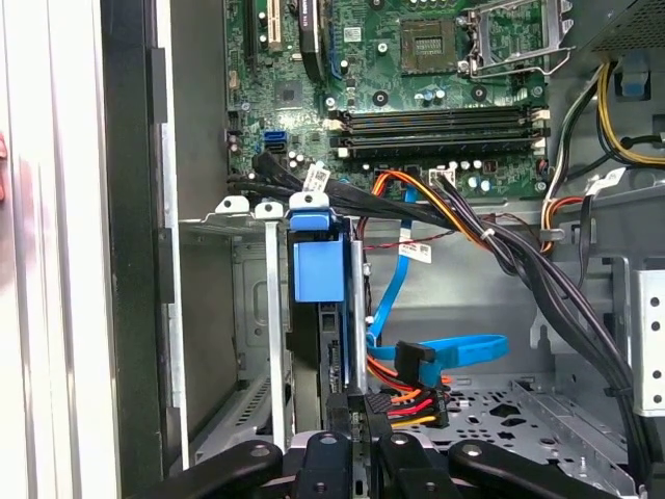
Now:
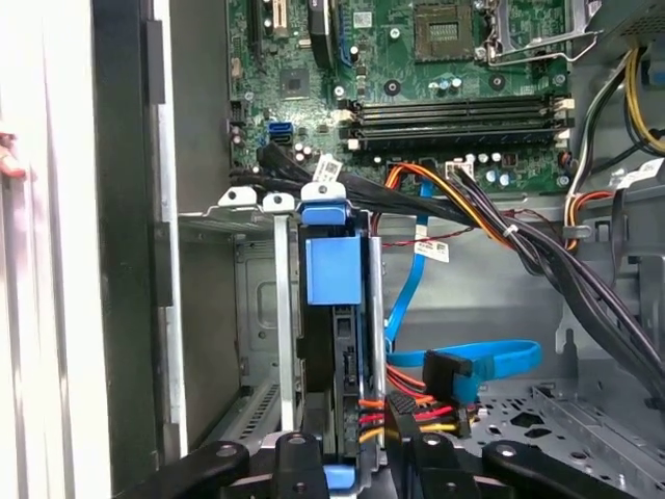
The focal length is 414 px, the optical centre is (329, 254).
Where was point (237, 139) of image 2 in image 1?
[234, 147]
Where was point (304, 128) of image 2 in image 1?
[298, 136]
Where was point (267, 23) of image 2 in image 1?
[262, 38]
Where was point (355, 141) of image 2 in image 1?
[345, 150]
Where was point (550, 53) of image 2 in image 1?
[527, 67]
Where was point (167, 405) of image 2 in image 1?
[169, 392]
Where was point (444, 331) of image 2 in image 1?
[429, 328]
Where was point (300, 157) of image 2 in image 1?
[294, 164]
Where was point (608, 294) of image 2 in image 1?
[574, 293]
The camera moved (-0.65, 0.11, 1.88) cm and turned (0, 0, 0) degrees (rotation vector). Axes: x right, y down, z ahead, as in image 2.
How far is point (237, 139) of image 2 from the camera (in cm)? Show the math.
Same point in image 1: (234, 147)
Lens distortion: small
With the camera's turn undone = (234, 147) rotated by (0, 0, 0) degrees = (234, 147)
Disparity in y = 147 − 139 = 8 px, too small to triangulate
Depth by eye ≈ 29.7 cm
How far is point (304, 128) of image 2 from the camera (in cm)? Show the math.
Same point in image 1: (298, 136)
Lens distortion: small
With the camera's turn undone = (298, 136) rotated by (0, 0, 0) degrees = (298, 136)
Disparity in y = 136 − 128 = 8 px, too small to triangulate
Depth by eye ≈ 30.4 cm
